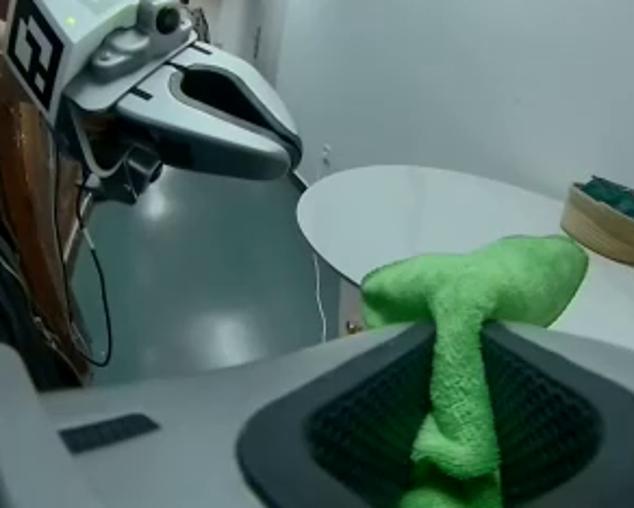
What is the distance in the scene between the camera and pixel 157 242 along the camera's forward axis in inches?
71.03

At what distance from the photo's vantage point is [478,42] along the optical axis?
2.513 ft

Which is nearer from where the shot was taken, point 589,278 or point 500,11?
point 589,278

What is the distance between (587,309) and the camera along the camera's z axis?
0.332 meters

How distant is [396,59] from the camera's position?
1.170 meters

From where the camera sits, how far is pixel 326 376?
0.080 m

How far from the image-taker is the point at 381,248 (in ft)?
1.540

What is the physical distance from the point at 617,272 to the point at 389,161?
3.504 ft

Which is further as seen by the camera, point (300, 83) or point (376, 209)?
point (300, 83)

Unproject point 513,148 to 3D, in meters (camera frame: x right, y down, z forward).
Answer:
(0.527, -0.277, 0.751)

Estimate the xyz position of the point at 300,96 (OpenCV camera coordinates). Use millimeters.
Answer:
(-173, -1095, 2248)

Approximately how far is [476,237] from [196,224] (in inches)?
69.86

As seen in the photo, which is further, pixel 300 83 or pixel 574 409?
pixel 300 83

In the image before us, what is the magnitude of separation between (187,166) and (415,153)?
111.3cm

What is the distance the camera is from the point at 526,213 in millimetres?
576

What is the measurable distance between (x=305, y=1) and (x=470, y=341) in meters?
2.684

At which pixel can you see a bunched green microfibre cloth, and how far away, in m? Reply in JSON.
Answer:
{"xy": [498, 278], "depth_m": 0.108}

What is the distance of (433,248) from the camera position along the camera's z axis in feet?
1.542
